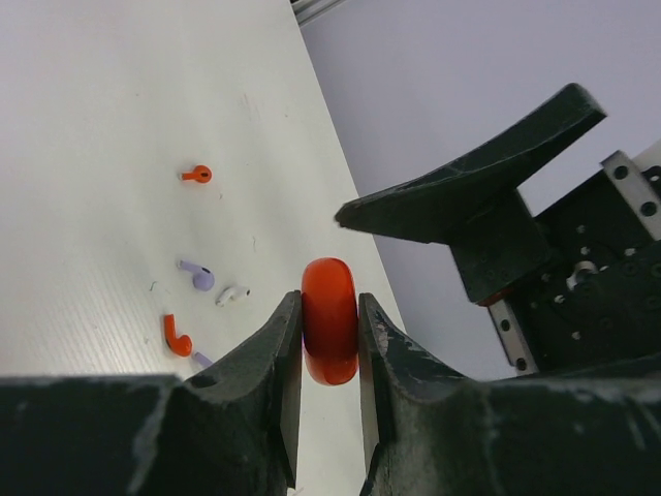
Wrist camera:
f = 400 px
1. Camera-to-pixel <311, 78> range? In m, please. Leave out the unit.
0.690
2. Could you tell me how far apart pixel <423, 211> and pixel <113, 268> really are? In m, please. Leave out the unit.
0.200
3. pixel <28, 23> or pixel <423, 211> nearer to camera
pixel <423, 211>
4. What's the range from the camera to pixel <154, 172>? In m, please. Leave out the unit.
0.313
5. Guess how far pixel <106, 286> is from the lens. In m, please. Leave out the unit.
0.251
